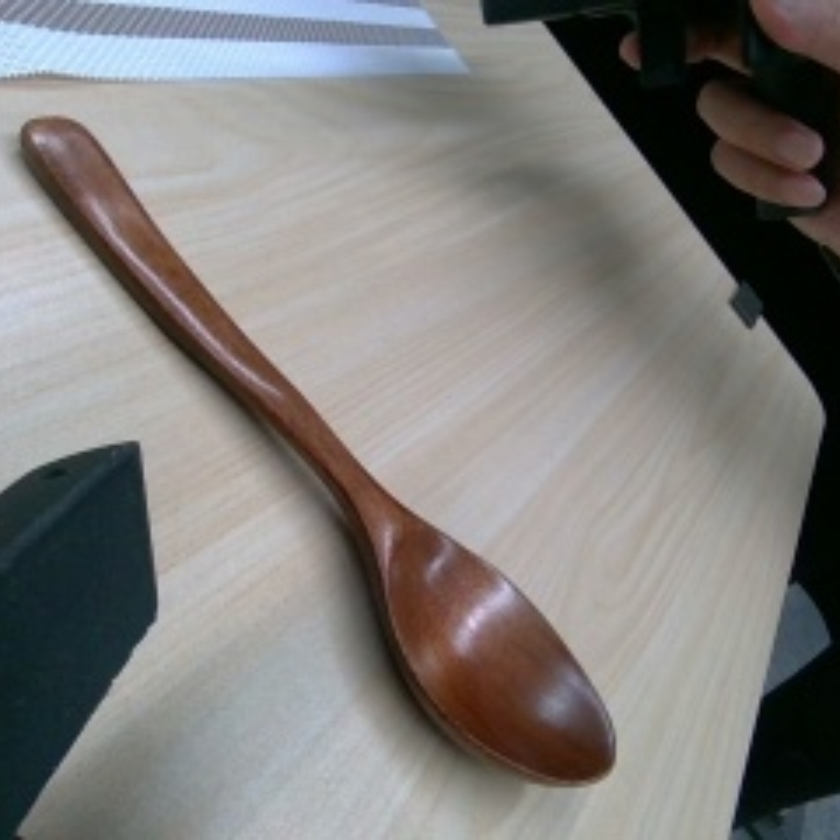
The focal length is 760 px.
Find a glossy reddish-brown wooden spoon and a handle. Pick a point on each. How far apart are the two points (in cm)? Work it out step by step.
Glossy reddish-brown wooden spoon: pixel (498, 684), depth ≈ 16.3 cm
Handle: pixel (71, 166), depth ≈ 16.2 cm
Gap across the image ≈ 14.4 cm
Depth gap = 16.3 − 16.2 = 0.1 cm
Distance = √(gap across the image² + depth gap²) = √(14.4² + 0.1²) = 14.4 cm
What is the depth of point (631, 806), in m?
0.186
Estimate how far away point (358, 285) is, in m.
0.217
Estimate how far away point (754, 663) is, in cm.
25.8
